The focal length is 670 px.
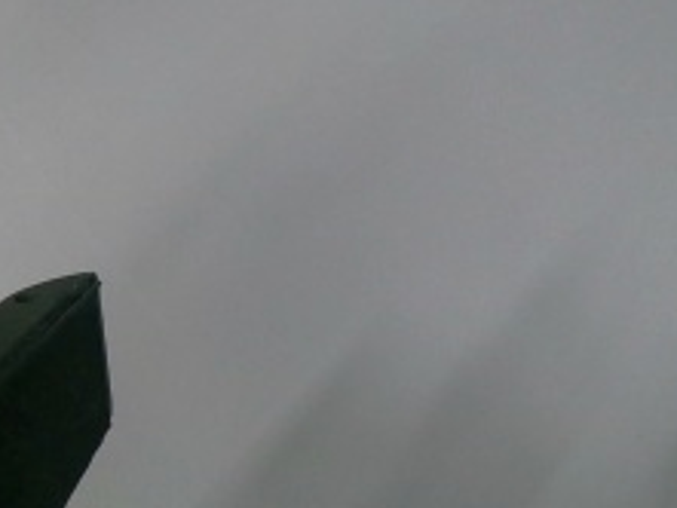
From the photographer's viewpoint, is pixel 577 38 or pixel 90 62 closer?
pixel 577 38

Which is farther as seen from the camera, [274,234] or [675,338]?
[274,234]

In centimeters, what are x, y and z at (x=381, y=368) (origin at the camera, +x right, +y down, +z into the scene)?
(0.9, 2.4, 13.9)

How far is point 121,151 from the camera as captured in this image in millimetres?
182

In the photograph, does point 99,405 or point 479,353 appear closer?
point 99,405

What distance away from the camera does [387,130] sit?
168 mm

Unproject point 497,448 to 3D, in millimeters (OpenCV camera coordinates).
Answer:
(30, 37, 127)

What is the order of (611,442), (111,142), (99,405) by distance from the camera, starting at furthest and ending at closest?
(111,142) → (611,442) → (99,405)

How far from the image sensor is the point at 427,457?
12.9 centimetres

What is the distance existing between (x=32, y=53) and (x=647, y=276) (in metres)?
0.189

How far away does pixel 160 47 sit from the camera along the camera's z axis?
7.79 inches

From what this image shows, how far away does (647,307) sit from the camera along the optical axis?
0.135 m

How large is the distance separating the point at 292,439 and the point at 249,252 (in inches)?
1.82

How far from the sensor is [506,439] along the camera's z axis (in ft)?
0.419

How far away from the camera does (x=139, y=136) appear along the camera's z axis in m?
0.183

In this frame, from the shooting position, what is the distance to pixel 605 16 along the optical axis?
0.172m

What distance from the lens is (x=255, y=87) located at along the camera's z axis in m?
0.183

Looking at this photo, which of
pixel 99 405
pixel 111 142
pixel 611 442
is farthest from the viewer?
pixel 111 142

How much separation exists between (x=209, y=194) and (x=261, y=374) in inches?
2.02

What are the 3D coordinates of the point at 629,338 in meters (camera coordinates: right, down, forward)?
(0.058, 0.017, 0.133)

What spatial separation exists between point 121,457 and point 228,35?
122mm

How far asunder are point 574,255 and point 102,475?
111 millimetres

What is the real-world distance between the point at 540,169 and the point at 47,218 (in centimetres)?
12.7
